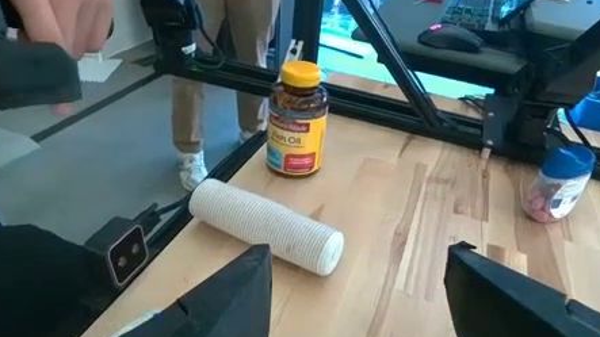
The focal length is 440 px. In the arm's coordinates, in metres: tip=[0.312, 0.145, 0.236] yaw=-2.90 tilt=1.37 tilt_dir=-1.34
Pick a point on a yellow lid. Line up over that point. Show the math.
Yellow lid: pixel (302, 72)
Going straight down, the gripper lands: below the image
Offset right in the image ≈ -0.030 m
Offset up in the image ≈ 0.419 m
Image right, in the arm's axes = (cos(yaw), sin(yaw)) = (cos(-2.90), sin(-2.90)) = (-0.971, -0.239)
Image up, in the arm's axes = (-sin(yaw), cos(yaw)) = (0.239, -0.971)
Move = offset right × image right + offset up × image up = -0.030 × (-0.971, -0.239) + 0.419 × (0.239, -0.971) = (0.129, -0.400) m
New position = tip + move = (0.312, 0.145) + (0.129, -0.400) = (0.441, -0.255) m
Distance to move = √(0.129² + (-0.400)²) = 0.420 m
Lined up already (within 0.02 m)? 0.420 ≥ 0.02, so no
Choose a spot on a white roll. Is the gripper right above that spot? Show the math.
White roll: pixel (244, 214)
Going straight down, the gripper lands: below the image
Offset right in the image ≈ -0.076 m
Offset up in the image ≈ 0.273 m
Image right, in the arm's axes = (cos(yaw), sin(yaw)) = (cos(-2.90), sin(-2.90)) = (-0.971, -0.239)
Image up, in the arm's axes = (-sin(yaw), cos(yaw)) = (0.239, -0.971)
Move = offset right × image right + offset up × image up = -0.076 × (-0.971, -0.239) + 0.273 × (0.239, -0.971) = (0.139, -0.247) m
New position = tip + move = (0.312, 0.145) + (0.139, -0.247) = (0.451, -0.102) m
Distance to move = √(0.139² + (-0.247)²) = 0.283 m
Lined up (within 0.02 m)? 0.283 ≥ 0.02, so no
